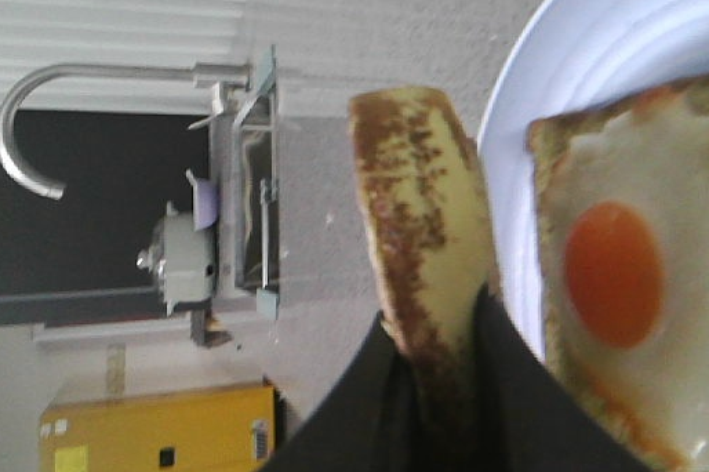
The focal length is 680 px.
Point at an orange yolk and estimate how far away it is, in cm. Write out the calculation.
Pixel: (613, 256)
Edge pixels: (594, 204), (634, 344)
Span in the image = sqrt((634 - 594)^2 + (344 - 204)^2) = 146 px
True span ≈ 3.9 cm
Depth = focal length * true span / span in the image = 680 * 3.9 / 146 = 18.2 cm
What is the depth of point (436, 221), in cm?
9.8
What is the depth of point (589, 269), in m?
0.191
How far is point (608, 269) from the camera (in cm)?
18.3
